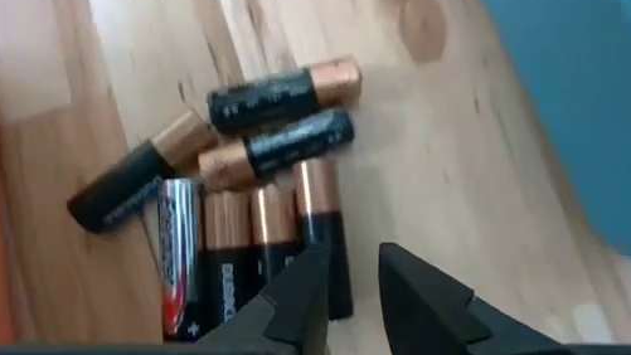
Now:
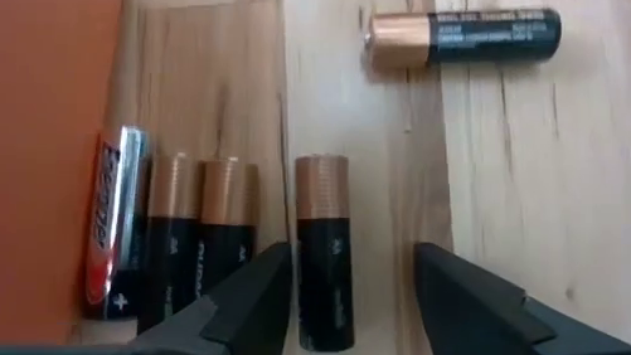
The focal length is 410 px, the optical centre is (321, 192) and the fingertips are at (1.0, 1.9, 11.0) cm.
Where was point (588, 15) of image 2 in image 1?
[365, 41]
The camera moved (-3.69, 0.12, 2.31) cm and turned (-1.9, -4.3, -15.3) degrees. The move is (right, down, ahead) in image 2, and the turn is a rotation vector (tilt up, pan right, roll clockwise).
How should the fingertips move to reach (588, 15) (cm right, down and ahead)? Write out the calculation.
In image 1: (365, 41)
Lens distortion: small
Corrected for the turn = (365, 41) rotated by (1.9, 4.3, 15.3) degrees = (438, 45)
Shift in x = 438 - 588 = -150 px
Pixels from centre = 438 - 321 = 117 px
Depth = (focal length × move right - pixels from centre × move ahead) / shift = (410 × (-3.69) - 117 × 2.31) / (-150) = (-1512.9 - 270.27) / (-150) = -1783.17 / (-150) = 11.9 cm
Right of the camera ≈ 7.9 cm
Down from the camera ≈ -5.2 cm
Offset = (right, down, depth) - fingertips = (7.9, -5.2, 11.9) - (1.0, 1.9, 11.0) = (6.9, -7.1, 0.9) cm
Would the fingertips close on that exact spot? no
